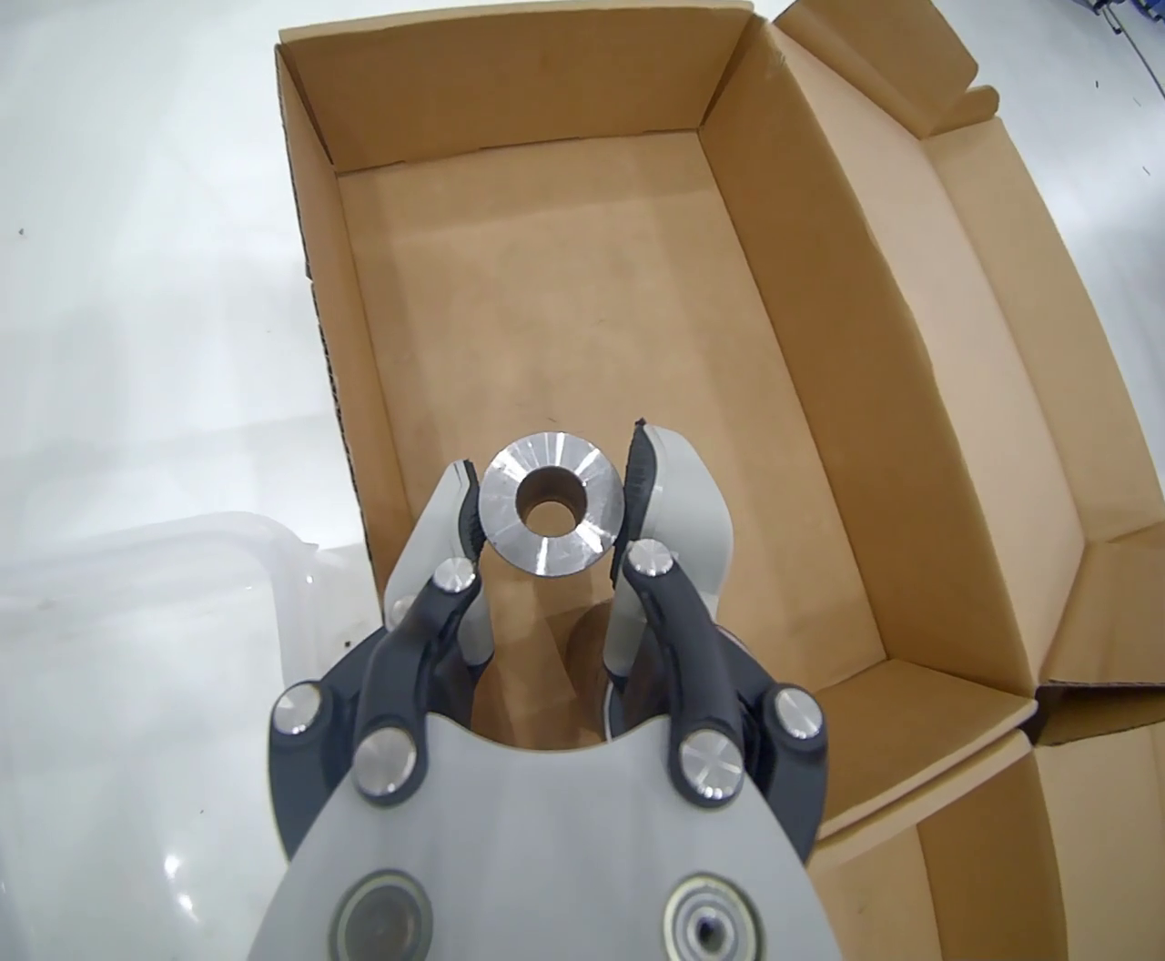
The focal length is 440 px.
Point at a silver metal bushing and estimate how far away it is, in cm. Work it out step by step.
Location: (540, 469)
Opposite edges: (545, 433), (557, 576)
Size in the image = √((557 − 545)² + (576 − 433)²) = 144 px
Physical size ≈ 3.7 cm
Depth = focal length × physical size ÷ size in the image = 440 × 3.7 ÷ 144 = 11.3 cm
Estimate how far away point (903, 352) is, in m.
0.169
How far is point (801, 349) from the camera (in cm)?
21.6
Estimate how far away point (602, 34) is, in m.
0.184
